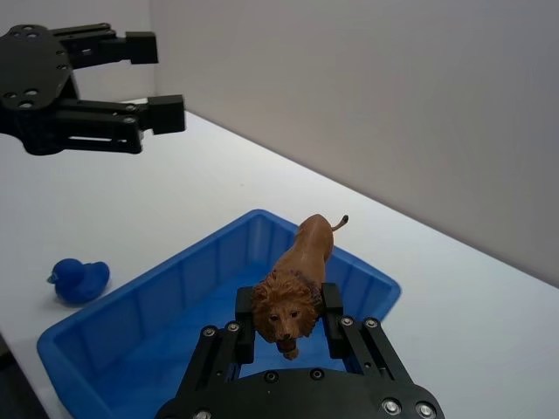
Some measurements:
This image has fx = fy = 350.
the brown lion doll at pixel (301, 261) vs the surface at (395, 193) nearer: brown lion doll at pixel (301, 261)
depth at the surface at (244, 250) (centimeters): 39.1
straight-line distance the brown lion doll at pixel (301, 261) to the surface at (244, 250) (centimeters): 22.7
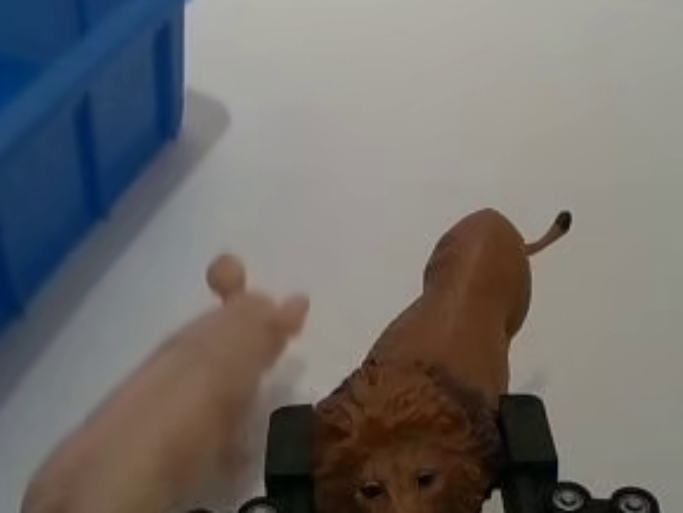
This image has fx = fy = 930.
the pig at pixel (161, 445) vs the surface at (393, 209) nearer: pig at pixel (161, 445)
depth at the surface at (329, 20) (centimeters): 41.2
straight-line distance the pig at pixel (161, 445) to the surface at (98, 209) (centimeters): 12.2
